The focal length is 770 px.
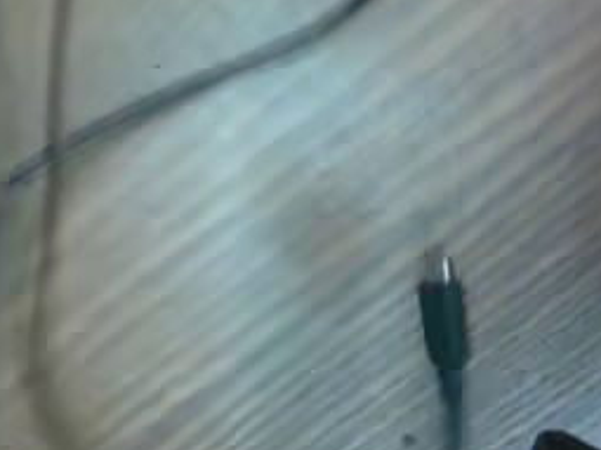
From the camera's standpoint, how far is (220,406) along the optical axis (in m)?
0.249

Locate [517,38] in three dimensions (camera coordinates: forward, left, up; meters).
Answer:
(0.220, -0.057, 0.051)

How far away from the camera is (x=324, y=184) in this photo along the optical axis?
0.766ft

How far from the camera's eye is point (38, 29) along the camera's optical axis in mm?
241

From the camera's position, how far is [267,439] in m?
0.248

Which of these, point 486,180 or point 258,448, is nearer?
point 486,180

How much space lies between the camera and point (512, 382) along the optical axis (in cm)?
23.3

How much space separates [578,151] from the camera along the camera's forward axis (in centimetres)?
22.2

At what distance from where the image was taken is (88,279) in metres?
0.250

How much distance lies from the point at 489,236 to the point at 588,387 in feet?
0.160

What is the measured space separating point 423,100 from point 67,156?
114 millimetres

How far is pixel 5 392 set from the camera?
26.2 cm

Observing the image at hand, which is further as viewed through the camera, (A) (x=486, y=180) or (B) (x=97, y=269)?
(B) (x=97, y=269)

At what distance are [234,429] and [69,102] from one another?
11.9 cm

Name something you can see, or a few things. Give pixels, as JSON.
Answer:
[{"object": "blurred cable", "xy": [45, 265]}]

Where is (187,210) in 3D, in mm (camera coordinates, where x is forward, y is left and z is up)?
(241, 36, 5)

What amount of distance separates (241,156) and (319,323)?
56 mm
